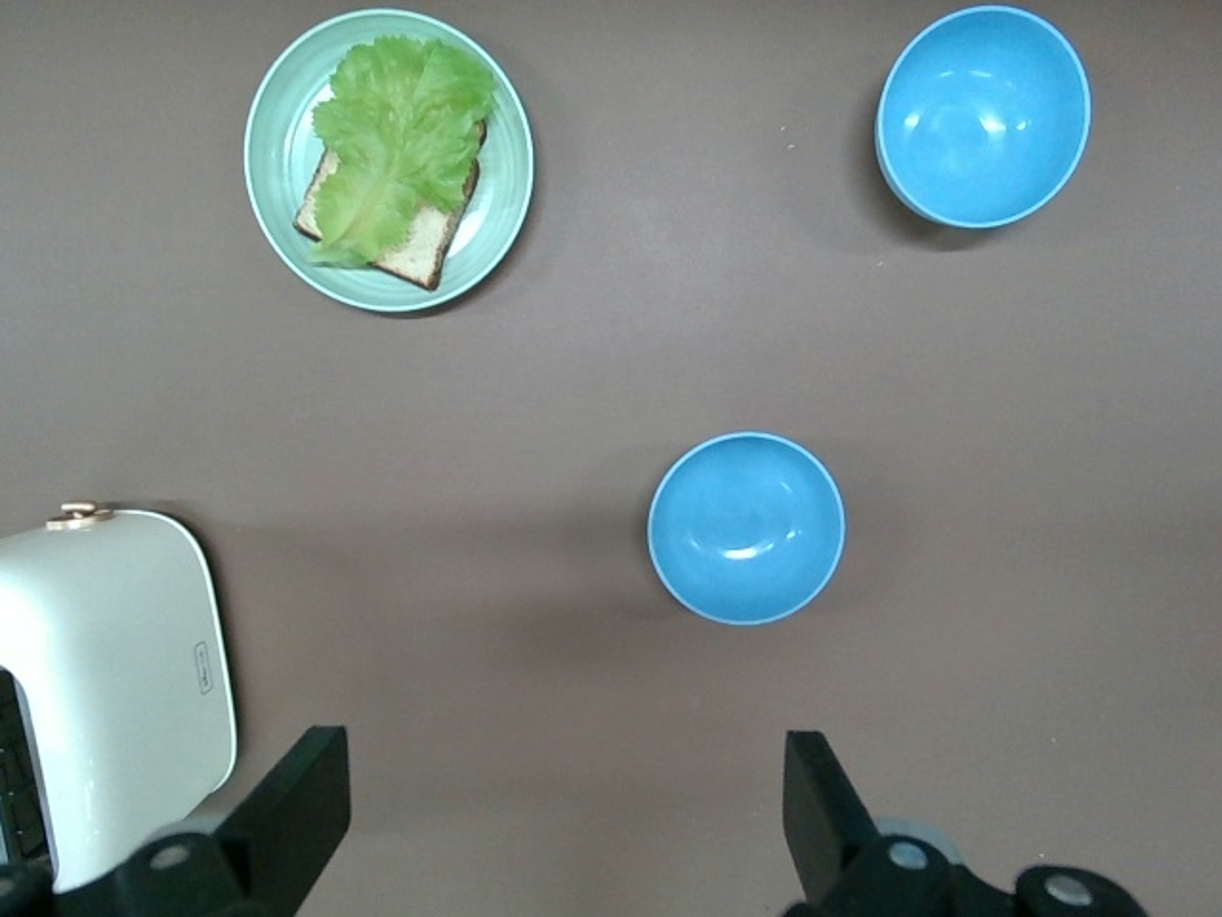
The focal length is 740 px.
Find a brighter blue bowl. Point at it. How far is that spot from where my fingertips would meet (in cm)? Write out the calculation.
Where the fingertips would meet: at (570, 746), depth: about 16.4 cm
Brighter blue bowl: at (986, 115), depth: about 50.5 cm
Forward = object depth - fingertip depth = 50.5 - 16.4 = 34.1 cm
Right of the fingertips: about 26.5 cm
Down from the fingertips: about -30.4 cm
Total distance = sqrt(forward^2 + right^2 + down^2) = sqrt(34.1^2 + 26.5^2 + (-30.4)^2) = 52.8 cm
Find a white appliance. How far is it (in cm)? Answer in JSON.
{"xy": [115, 696], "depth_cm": 44.0}
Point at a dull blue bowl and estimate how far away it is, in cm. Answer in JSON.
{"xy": [743, 526], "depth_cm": 54.4}
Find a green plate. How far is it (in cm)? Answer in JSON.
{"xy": [275, 213], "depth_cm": 51.3}
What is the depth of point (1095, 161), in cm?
51.3
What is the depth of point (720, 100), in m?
0.513
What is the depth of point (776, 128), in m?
0.515
